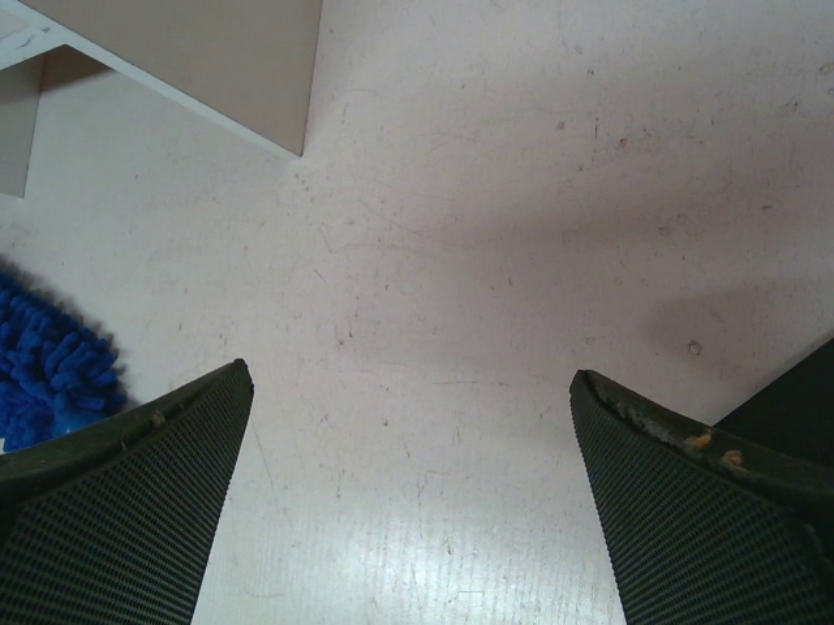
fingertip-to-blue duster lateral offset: Left by 21.6cm
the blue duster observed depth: 31.1cm
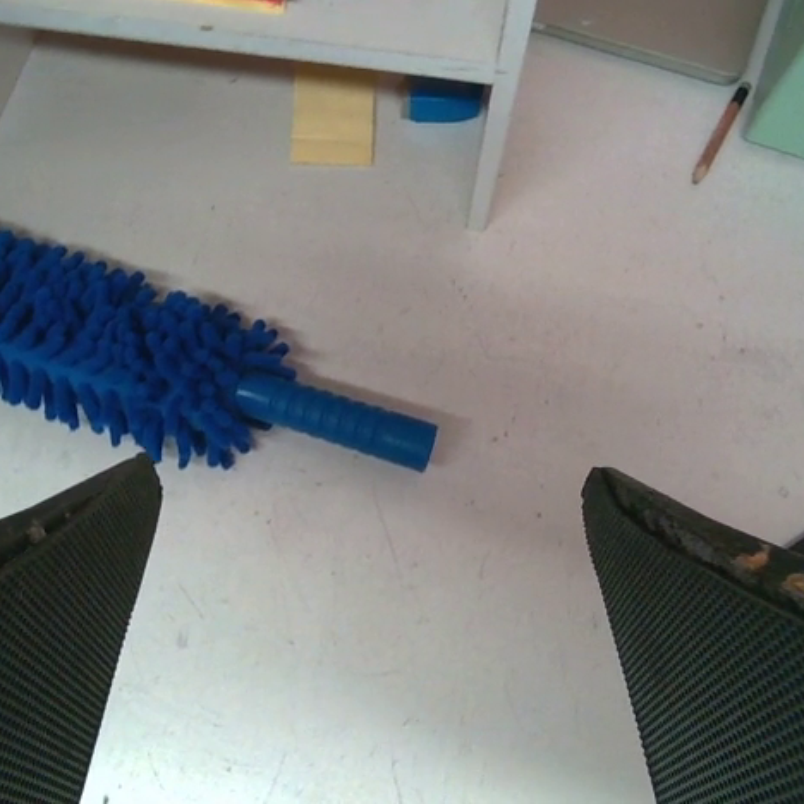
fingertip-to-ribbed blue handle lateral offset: Right by 0.6cm
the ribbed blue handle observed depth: 32.7cm
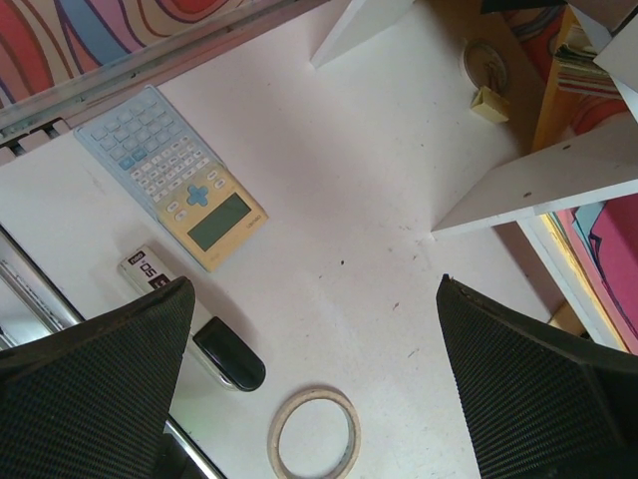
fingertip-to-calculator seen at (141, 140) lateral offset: Left by 15.3cm
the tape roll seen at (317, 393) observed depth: 37.8cm
